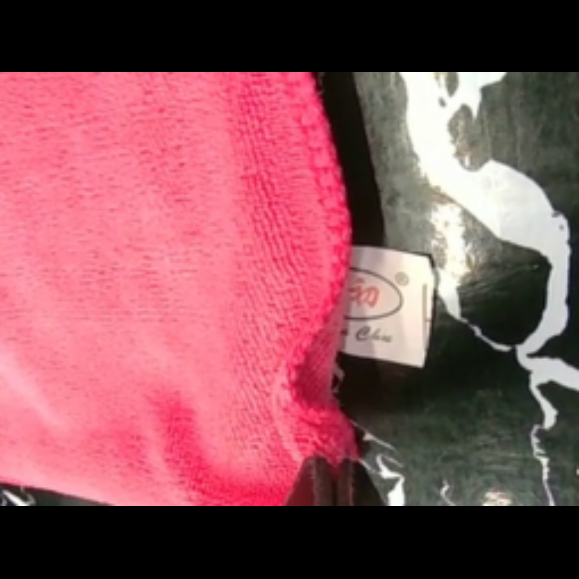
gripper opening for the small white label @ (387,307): 1.8 centimetres
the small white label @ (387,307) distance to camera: 14.1 centimetres
